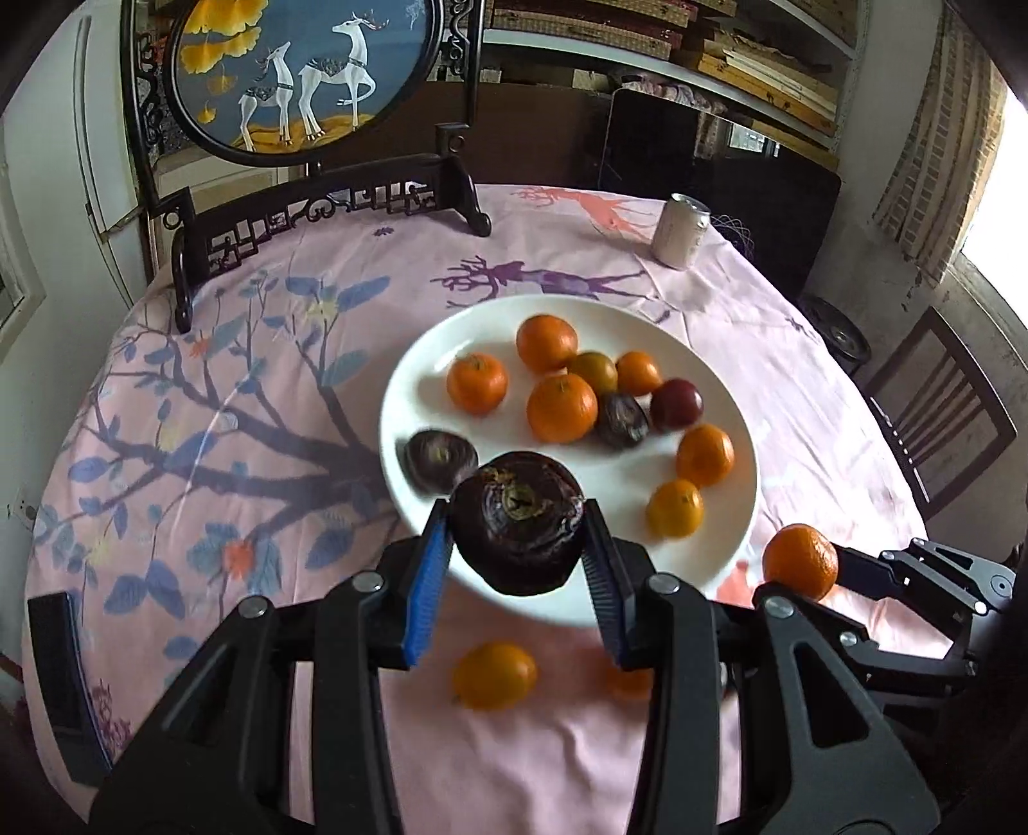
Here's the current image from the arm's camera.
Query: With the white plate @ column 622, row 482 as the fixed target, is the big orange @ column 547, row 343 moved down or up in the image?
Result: Down.
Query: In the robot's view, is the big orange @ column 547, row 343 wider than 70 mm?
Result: No.
